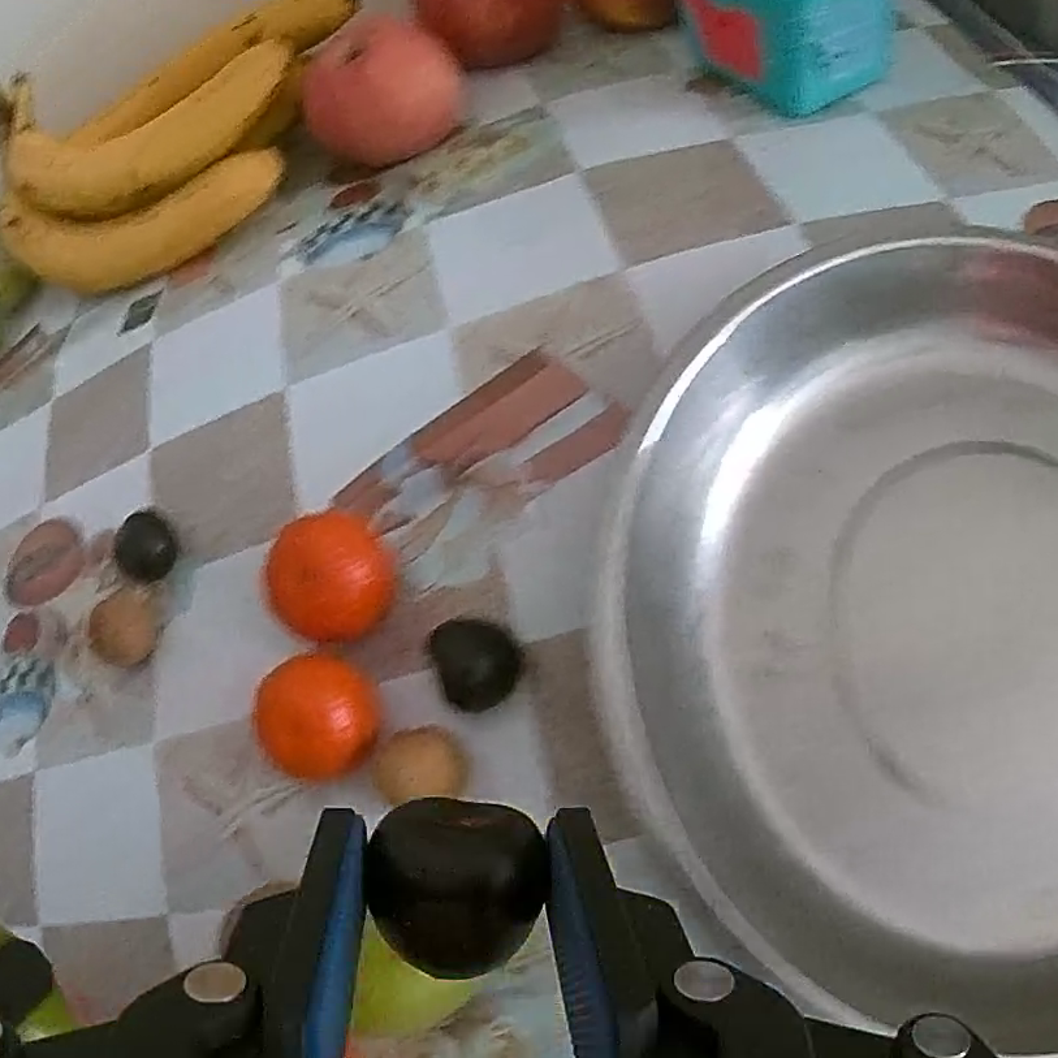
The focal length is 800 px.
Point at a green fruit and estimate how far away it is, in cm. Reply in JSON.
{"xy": [396, 998], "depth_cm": 18.3}
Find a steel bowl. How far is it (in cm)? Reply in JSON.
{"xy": [981, 664], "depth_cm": 18.3}
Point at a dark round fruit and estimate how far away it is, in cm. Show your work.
Pixel: (475, 657)
Edges: (463, 618), (493, 705)
Apparent size = √((493 - 463)² + (705 - 618)²) = 92 px
True size ≈ 2.5 cm
Distance from the camera = focal length × true size / apparent size = 800 × 2.5 / 92 = 21.7 cm
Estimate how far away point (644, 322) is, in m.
0.250
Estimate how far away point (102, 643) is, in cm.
26.5
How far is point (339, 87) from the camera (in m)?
0.284
